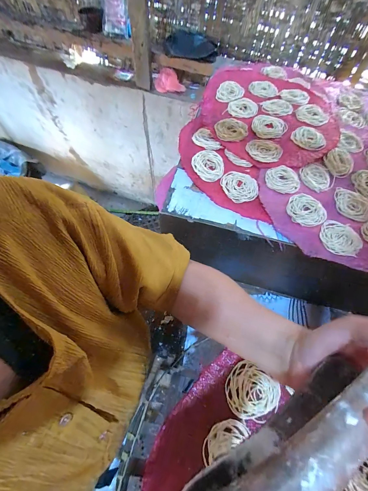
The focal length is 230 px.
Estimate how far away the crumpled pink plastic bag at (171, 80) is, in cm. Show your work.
Opposite edges: (154, 87), (185, 87)
Actual span ~ 12.6 cm
Span in pixels = 185 - 154 = 31 px
Depth = focal length * actual span / span in pixels = 230 * 12.6 / 31 = 93.5 cm
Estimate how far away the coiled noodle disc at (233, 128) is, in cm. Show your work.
Opposite edges: (214, 130), (248, 130)
Actual span ~ 7.7 cm
Span in pixels = 248 - 214 = 34 px
Depth = focal length * actual span / span in pixels = 230 * 7.7 / 34 = 52.1 cm
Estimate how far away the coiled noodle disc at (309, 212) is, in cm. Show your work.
Opposite edges: (286, 211), (326, 211)
Actual span ~ 7.7 cm
Span in pixels = 326 - 286 = 40 px
Depth = focal length * actual span / span in pixels = 230 * 7.7 / 40 = 44.3 cm
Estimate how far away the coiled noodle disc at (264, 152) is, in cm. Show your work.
Opposite edges: (245, 148), (282, 153)
Actual span ~ 8.2 cm
Span in pixels = sqrt((282 - 245)**2 + (153 - 148)**2) = 37 px
Depth = focal length * actual span / span in pixels = 230 * 8.2 / 37 = 51.0 cm
